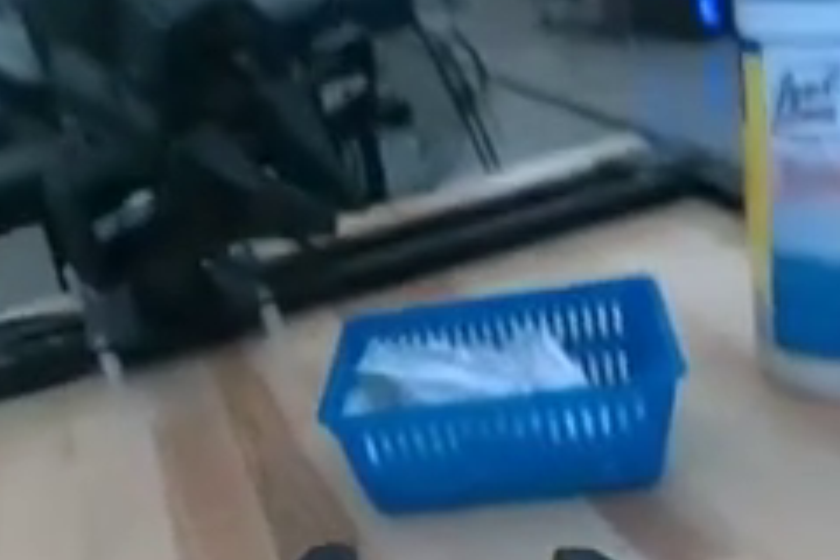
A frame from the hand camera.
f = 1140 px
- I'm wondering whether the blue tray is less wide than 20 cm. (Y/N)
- Y.
